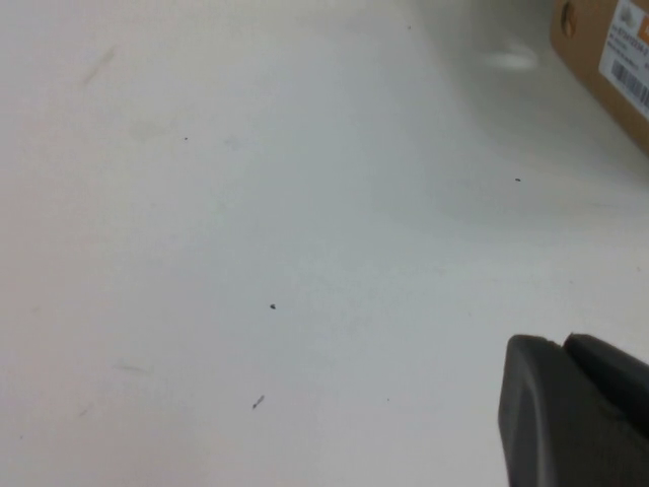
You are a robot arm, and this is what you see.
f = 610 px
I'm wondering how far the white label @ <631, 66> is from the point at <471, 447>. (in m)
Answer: 0.271 metres
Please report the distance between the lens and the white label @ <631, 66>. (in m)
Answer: 0.378 metres
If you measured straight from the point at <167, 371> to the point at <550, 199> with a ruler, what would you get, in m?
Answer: 0.224 metres
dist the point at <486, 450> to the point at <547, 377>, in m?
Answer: 0.153 metres
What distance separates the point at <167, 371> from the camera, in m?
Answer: 0.257 metres
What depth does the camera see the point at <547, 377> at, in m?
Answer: 0.093 metres
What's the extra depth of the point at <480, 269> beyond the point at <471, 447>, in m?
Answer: 0.068 metres
